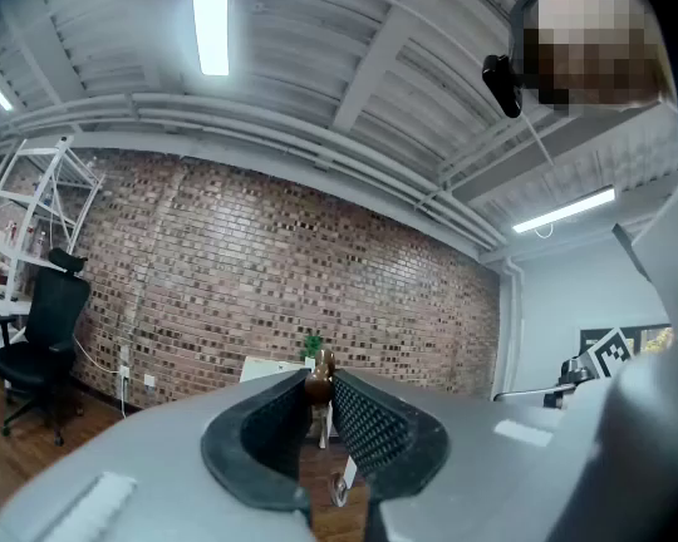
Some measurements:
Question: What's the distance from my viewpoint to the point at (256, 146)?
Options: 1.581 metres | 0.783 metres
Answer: 1.581 metres

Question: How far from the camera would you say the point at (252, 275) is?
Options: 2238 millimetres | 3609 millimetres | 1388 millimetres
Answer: 1388 millimetres

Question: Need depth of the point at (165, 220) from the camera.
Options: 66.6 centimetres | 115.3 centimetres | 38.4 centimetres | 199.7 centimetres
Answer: 115.3 centimetres

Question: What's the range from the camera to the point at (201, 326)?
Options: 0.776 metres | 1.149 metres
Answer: 1.149 metres

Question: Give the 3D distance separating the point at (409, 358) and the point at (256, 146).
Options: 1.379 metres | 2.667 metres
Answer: 2.667 metres

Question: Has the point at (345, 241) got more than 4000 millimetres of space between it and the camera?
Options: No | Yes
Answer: No

